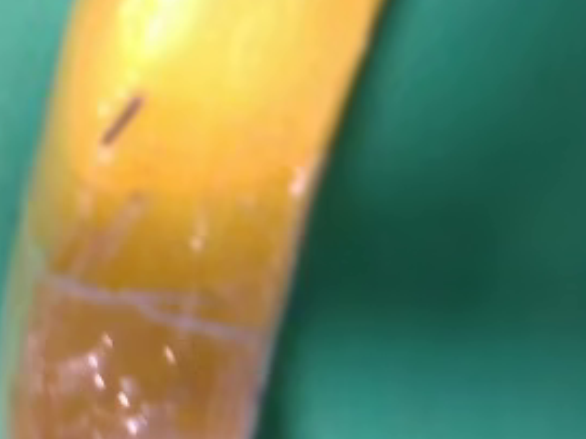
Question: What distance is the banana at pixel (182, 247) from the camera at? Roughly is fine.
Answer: 0.17 metres

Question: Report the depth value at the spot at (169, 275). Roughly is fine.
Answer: 0.17 metres

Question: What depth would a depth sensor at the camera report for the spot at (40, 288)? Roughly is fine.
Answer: 0.17 metres

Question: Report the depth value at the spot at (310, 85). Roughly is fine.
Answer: 0.16 metres

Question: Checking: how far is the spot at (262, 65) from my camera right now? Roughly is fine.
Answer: 0.16 metres

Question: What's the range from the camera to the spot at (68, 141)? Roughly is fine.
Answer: 0.17 metres

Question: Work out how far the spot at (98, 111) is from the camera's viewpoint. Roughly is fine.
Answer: 0.16 metres

